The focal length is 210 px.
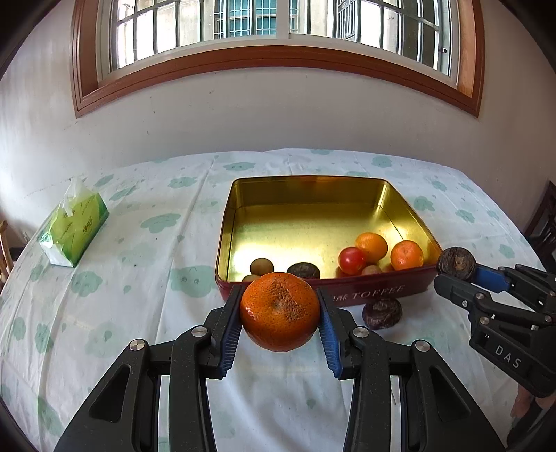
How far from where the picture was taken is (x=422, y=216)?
316mm

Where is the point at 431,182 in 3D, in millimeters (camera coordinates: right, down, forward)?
(379, -132, 425)

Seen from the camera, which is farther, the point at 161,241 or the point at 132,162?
the point at 132,162

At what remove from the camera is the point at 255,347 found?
0.170 m

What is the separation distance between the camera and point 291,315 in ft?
0.301

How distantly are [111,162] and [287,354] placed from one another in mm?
848

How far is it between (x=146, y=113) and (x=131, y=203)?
38.0cm

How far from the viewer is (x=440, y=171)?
0.482m

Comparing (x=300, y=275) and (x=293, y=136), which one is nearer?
(x=300, y=275)

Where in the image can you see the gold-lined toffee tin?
(306, 188)

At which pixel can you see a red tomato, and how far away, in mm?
(352, 260), 213 mm

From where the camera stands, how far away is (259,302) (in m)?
0.096

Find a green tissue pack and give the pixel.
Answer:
(73, 228)

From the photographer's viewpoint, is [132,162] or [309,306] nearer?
[309,306]

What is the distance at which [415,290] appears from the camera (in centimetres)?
19.8

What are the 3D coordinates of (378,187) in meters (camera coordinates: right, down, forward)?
(0.156, -0.076, 0.309)

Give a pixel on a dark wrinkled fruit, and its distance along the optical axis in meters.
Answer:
(303, 270), 0.207 meters

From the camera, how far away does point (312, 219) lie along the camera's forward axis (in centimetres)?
30.1

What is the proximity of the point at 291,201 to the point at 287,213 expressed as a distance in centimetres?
2.4

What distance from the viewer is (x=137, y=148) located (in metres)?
0.568

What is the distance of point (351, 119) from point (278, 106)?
221mm
